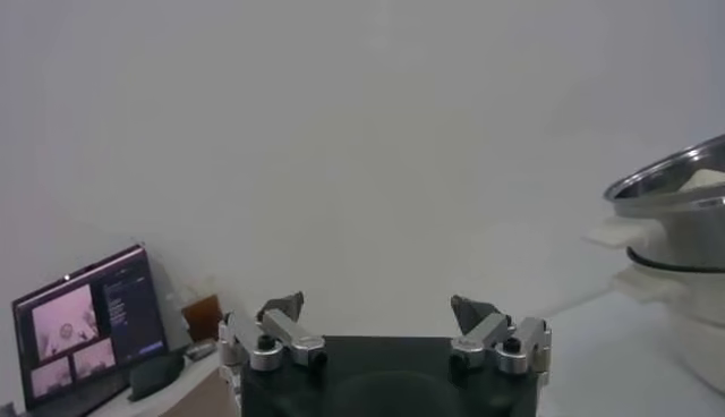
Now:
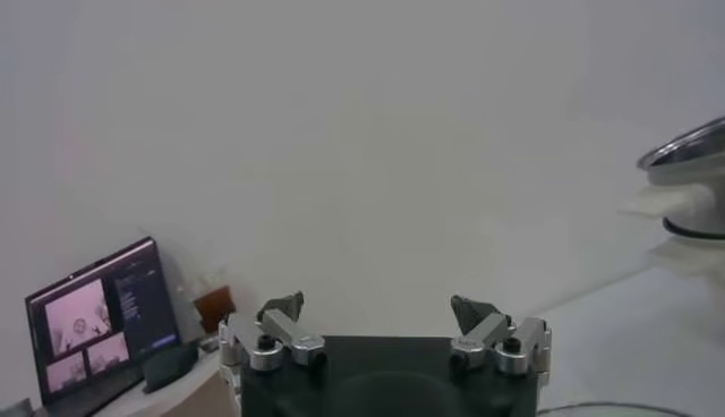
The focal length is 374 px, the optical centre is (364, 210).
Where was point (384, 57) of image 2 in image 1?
[374, 77]
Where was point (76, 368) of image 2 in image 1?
[61, 374]
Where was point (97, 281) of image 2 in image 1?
[86, 287]
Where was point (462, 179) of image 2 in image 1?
[446, 197]
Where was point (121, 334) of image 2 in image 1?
[108, 340]
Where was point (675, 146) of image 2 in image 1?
[640, 177]
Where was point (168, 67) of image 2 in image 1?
[163, 79]
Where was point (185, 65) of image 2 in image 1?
[180, 77]
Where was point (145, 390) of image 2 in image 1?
[130, 398]
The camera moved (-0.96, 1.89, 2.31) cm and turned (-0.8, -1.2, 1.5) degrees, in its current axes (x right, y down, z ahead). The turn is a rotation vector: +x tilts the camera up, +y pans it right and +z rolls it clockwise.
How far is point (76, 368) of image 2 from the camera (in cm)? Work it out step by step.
Match in image 1: (61, 374)
Lens distortion: small
With the camera's turn undone = (61, 374) rotated by (0.8, 1.2, -1.5) degrees = (80, 373)
Shift in y = 373 − 368 = 5 px, too small to triangulate
Estimated depth ≈ 80.0 cm
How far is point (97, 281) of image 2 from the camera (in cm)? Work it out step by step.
Match in image 1: (86, 287)
Lens distortion: small
With the camera's turn undone = (86, 287) rotated by (0.8, 1.2, -1.5) degrees = (101, 287)
Shift in y = 287 − 281 = 6 px, too small to triangulate
Estimated depth ≈ 81.5 cm
